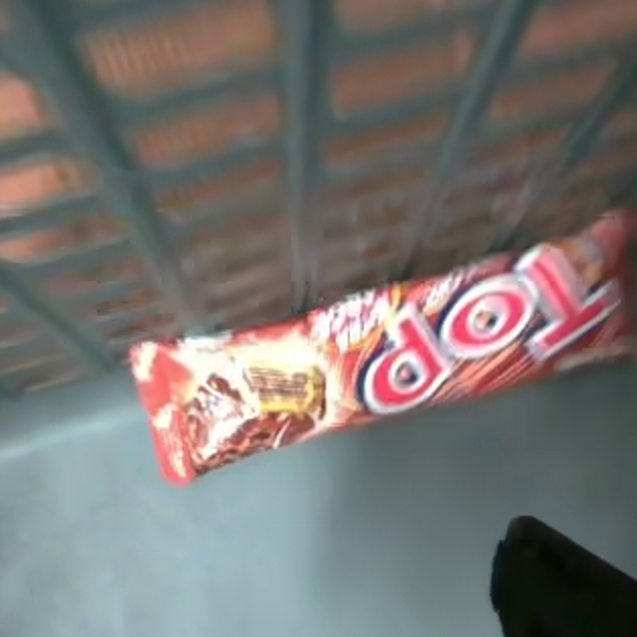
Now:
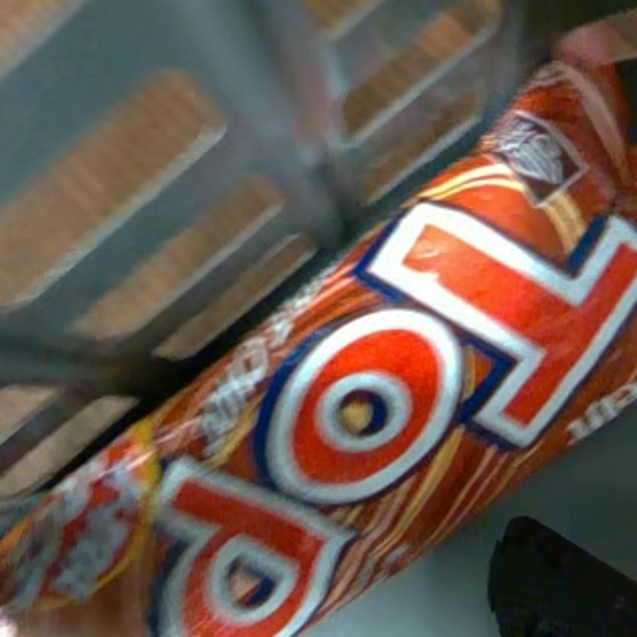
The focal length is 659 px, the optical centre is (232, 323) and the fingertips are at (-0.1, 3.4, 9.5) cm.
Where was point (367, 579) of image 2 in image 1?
[451, 394]
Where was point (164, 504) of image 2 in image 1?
[394, 324]
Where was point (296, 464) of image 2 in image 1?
[451, 329]
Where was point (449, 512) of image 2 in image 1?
[496, 379]
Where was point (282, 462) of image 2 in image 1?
[446, 326]
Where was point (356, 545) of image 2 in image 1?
[455, 377]
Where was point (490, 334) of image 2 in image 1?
[544, 308]
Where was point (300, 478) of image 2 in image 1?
[446, 336]
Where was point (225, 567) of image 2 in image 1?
[401, 362]
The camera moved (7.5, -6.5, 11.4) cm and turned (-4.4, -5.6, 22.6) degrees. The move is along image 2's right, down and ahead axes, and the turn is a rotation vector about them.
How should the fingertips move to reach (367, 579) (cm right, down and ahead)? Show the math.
In image 1: (451, 394)
Lens distortion: small
With the camera's turn undone = (451, 394) rotated by (4.4, 5.6, -22.6) degrees = (525, 240)
Parallax in y = 240 − 579 = -339 px
Pixels from centre = 240 − 323 = -83 px
Depth = (focal length × move down − pixels from centre × move ahead) / parallax = (659 × (-6.5) − (-83) × 11.4) / (-339) = (-4283.5 − (-946.2)) / (-339) = -3337.3 / (-339) = 9.8 cm
Right of the camera = (x − centre x) × depth / focal length = (367 − 232) × 9.8 / 659 = 2.0 cm
Down from the camera = (y − centre y) × depth / focal length = (579 − 323) × 9.8 / 659 = 3.8 cm
From the fingertips = (right, down, depth) − fingertips = (2.0, 3.8, 9.8) − (-0.1, 3.4, 9.5) = (2.1, 0.4, 0.3) cm
If I closed now, would that point be between the fingertips? maybe
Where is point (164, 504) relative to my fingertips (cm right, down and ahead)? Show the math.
In image 1: (394, 324)
Lens distortion: small
With the camera's turn undone = (394, 324) rotated by (4.4, 5.6, -22.6) degrees = (441, 196)
Parallax in y = 196 − 504 = -308 px
Pixels from centre = 196 − 323 = -127 px
Depth = (focal length × move down − pixels from centre × move ahead) / parallax = (659 × (-6.5) − (-127) × 11.4) / (-308) = (-4283.5 − (-1447.8)) / (-308) = -2835.7 / (-308) = 9.2 cm
Right of the camera = (x − centre x) × depth / focal length = (164 − 232) × 9.2 / 659 = -0.9 cm
Down from the camera = (y − centre y) × depth / focal length = (504 − 323) × 9.2 / 659 = 2.5 cm
From the fingertips = (right, down, depth) − fingertips = (-0.9, 2.5, 9.2) − (-0.1, 3.4, 9.5) = (-0.8, -0.9, -0.3) cm
If I closed now, would that point be between the fingertips? yes
